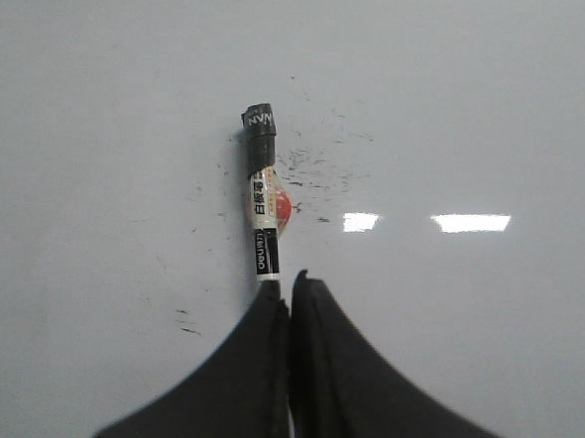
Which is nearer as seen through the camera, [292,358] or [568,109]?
[292,358]

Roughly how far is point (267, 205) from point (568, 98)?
0.705ft

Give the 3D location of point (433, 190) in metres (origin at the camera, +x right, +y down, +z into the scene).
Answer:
(0.094, -0.019, 0.324)

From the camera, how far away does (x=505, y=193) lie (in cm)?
32.2

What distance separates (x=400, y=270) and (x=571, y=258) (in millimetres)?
110

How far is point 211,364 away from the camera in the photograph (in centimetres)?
8.3

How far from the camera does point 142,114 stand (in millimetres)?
337

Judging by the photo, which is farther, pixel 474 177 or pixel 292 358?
pixel 474 177

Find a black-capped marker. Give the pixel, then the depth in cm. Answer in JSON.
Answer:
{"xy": [264, 201], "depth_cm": 30.3}

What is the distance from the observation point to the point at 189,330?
32.5 centimetres

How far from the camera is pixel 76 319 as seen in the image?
0.328m

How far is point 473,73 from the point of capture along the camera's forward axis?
32.9 cm

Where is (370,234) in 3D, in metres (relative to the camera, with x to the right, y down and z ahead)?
(0.052, 0.010, 0.324)

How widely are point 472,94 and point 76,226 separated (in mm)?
283

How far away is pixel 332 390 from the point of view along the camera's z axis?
0.074 metres

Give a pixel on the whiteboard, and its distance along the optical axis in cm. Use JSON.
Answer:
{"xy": [493, 106], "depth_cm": 32.7}

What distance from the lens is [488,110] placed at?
32.7 cm

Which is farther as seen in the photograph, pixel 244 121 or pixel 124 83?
pixel 124 83

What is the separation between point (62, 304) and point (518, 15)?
14.36 inches
